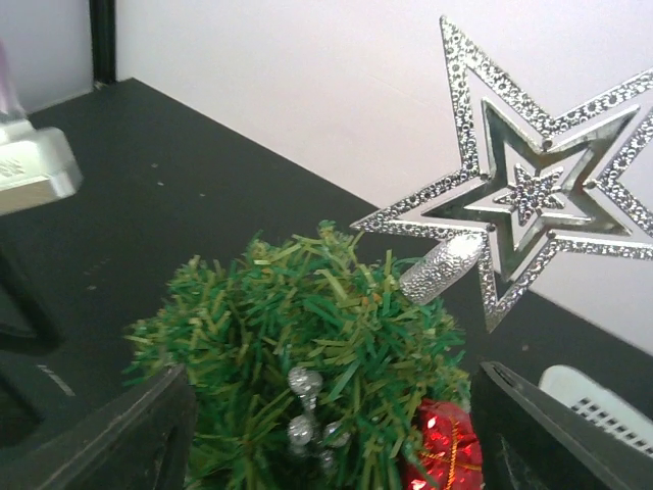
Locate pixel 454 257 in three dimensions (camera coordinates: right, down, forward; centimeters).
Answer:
(3.9, 0.3, 11.8)

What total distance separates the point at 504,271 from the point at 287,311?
0.082m

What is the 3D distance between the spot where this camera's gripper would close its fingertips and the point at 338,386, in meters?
0.048

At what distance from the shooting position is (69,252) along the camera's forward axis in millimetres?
441

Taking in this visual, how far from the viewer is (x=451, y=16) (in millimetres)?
499

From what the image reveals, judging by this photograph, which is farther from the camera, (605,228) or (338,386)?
(338,386)

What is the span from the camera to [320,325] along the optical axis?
15.3 cm

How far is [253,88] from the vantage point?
2.148ft

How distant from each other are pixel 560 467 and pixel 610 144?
76 millimetres

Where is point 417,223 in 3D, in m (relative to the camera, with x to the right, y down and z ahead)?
(0.028, -0.007, 0.117)

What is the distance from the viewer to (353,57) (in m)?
0.570

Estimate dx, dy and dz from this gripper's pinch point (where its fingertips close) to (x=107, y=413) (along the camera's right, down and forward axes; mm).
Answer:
(-40, -5, -28)

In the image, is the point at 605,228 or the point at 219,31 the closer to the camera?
the point at 605,228

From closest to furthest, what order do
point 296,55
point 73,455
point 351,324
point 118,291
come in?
point 73,455, point 351,324, point 118,291, point 296,55

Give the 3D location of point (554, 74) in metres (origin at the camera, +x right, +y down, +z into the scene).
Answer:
(0.291, -0.216, 0.495)

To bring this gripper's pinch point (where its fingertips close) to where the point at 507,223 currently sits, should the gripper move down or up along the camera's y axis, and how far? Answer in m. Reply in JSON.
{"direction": "up", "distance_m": 0.040}

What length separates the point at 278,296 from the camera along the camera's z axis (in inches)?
6.36

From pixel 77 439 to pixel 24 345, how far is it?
202mm

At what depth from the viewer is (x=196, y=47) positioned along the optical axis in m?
0.650

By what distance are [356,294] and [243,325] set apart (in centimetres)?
5.6

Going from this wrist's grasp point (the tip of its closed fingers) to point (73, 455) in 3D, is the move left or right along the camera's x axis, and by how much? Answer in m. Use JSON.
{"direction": "left", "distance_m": 0.038}

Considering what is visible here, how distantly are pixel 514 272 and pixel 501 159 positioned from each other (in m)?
0.035

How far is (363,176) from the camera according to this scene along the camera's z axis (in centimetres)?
67.5

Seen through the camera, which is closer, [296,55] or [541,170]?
[541,170]

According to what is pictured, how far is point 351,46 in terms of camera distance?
1.845ft

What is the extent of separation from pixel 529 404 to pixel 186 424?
0.235ft

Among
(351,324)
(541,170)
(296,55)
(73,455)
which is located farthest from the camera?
(296,55)
